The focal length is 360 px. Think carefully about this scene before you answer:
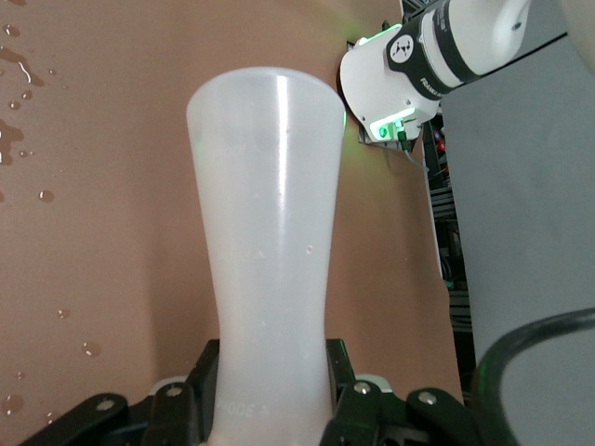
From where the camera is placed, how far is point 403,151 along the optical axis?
69.4 centimetres

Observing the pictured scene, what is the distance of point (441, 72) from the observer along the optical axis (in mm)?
489

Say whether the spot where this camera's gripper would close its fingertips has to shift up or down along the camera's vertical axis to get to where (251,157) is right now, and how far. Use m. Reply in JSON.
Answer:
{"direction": "up", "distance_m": 0.083}

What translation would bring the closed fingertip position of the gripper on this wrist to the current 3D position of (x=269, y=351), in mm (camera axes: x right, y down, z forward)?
(0, -15, -36)

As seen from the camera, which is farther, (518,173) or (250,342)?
(518,173)

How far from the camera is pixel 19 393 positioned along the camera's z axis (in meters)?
0.278

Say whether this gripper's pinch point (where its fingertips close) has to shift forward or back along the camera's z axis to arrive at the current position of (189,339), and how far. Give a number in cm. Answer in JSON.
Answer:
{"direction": "forward", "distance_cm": 20.6}

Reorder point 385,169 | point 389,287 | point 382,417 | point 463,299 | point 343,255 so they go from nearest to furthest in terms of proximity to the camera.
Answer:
point 382,417, point 343,255, point 389,287, point 385,169, point 463,299

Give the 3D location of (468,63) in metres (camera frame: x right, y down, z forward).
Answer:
(0.220, -0.211, 0.466)

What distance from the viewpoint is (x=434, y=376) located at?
0.646 m

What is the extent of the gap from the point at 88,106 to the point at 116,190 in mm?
83

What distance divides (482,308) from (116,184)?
1248 mm

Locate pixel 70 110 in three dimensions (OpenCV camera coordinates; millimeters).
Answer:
(-213, -106, 330)

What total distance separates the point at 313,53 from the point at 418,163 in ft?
0.982

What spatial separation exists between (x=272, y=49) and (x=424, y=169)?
395 mm

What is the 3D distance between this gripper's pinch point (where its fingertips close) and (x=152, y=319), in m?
0.231

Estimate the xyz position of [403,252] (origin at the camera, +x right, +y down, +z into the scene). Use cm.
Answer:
(18.7, 5.0, 64.6)

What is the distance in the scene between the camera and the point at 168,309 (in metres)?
0.361

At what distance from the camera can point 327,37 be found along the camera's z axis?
0.597 m

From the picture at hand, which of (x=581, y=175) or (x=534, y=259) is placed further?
(x=534, y=259)

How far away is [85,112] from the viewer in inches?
13.31

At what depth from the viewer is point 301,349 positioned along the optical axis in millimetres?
132

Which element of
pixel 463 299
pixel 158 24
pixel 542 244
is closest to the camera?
pixel 158 24

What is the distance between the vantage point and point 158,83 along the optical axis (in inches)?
15.35

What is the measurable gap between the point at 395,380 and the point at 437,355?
0.135 metres

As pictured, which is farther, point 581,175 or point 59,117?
point 581,175
